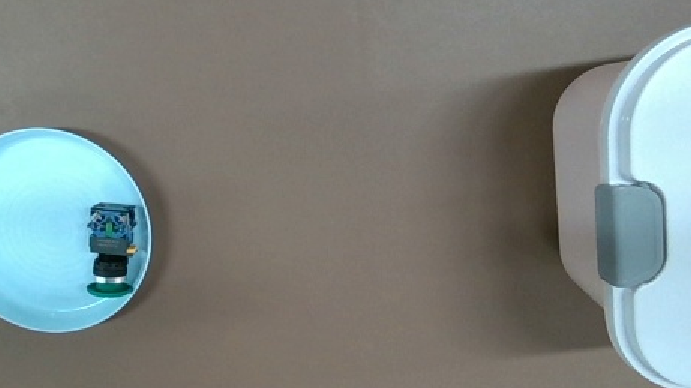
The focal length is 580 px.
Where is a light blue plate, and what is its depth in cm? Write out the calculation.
Pixel: (21, 196)
Opposite edges: (3, 318), (91, 142)
Size in pixels = √((91 − 3)² + (318 − 142)²) = 197 px
Real size ≈ 18.4 cm
Depth = focal length × real size / size in pixels = 580 × 18.4 / 197 = 54.2 cm
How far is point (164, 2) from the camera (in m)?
0.485
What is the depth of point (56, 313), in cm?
53.9
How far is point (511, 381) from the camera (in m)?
0.541
